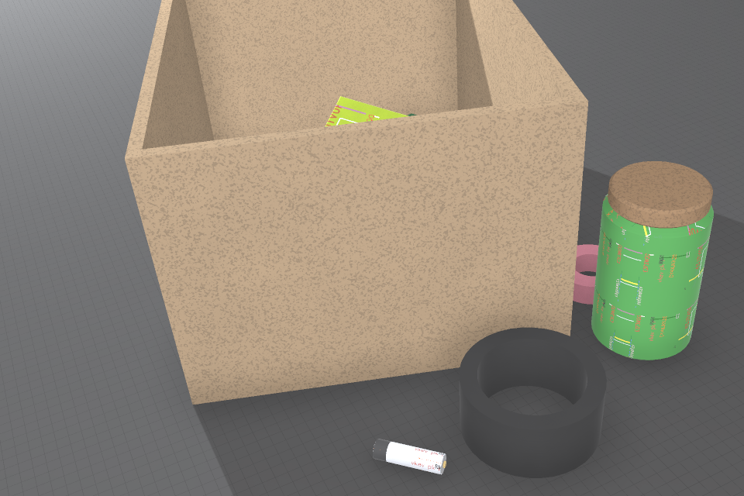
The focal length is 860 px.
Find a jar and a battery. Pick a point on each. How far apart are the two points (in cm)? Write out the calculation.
Jar: pixel (651, 259), depth ≈ 61.1 cm
Battery: pixel (409, 456), depth ≈ 59.7 cm
Offset in the image plane ≈ 22.0 cm
Depth offset = 61.1 − 59.7 = 1.4 cm
Total distance = √(offset in the image plane² + depth offset²) = √(22.0² + 1.4²) = 22.0 cm
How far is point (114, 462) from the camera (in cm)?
62.9
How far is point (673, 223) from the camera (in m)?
0.59
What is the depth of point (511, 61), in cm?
70.7
